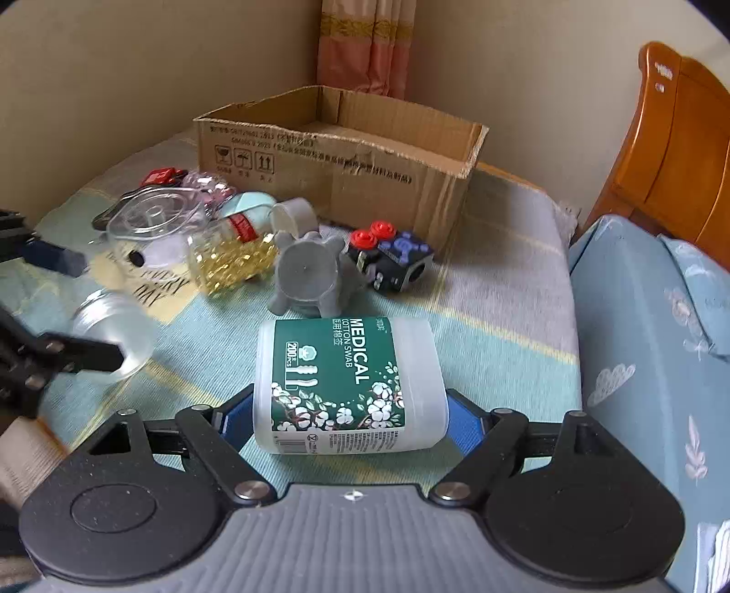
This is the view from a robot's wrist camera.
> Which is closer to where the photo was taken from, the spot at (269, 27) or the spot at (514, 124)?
the spot at (269, 27)
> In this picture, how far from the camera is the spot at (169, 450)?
about 8.3 cm
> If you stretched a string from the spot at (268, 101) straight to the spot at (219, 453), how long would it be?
about 40.1 cm
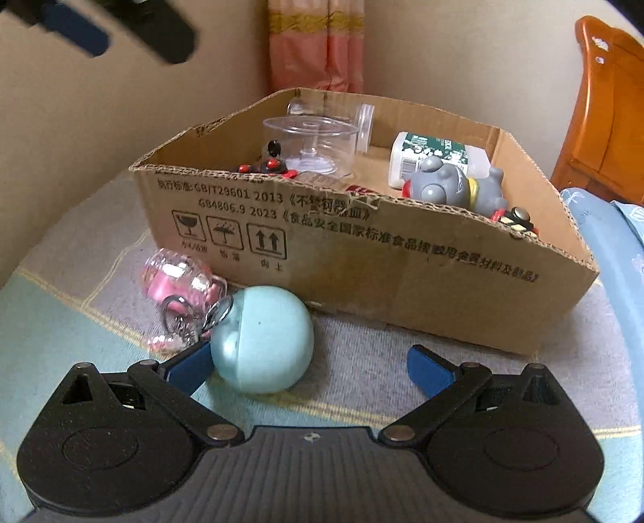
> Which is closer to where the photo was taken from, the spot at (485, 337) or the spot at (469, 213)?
the spot at (469, 213)
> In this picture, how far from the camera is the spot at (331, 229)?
about 12.7 cm
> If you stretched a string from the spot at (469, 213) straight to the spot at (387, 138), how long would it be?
about 25.0 cm
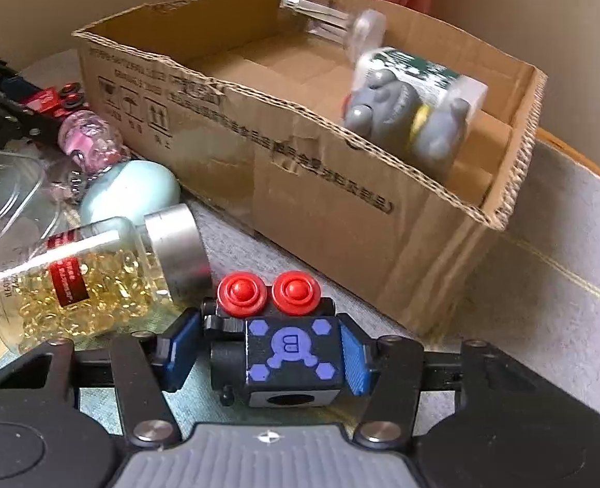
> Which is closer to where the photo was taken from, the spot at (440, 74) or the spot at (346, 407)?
the spot at (346, 407)
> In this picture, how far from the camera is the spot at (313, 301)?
about 13.2 cm
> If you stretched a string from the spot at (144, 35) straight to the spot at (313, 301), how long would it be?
about 22.1 cm
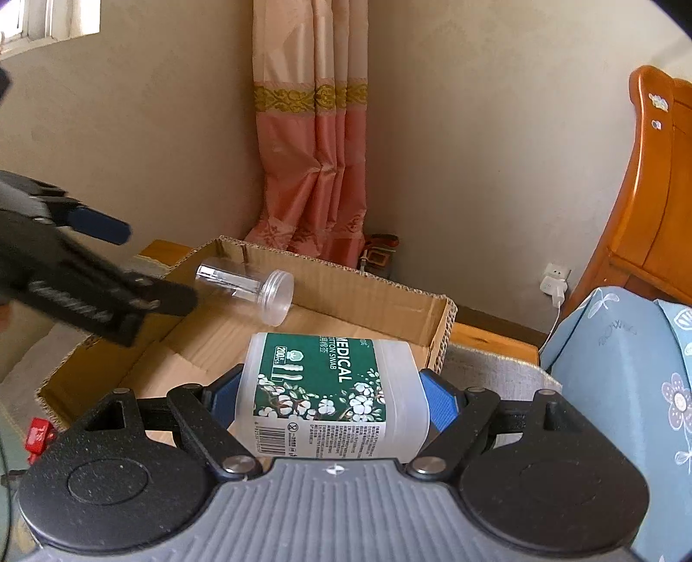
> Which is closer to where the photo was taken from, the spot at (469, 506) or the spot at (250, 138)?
the spot at (469, 506)
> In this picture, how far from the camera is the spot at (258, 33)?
about 46.8 cm
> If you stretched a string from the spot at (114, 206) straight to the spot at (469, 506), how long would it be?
about 55.3 cm
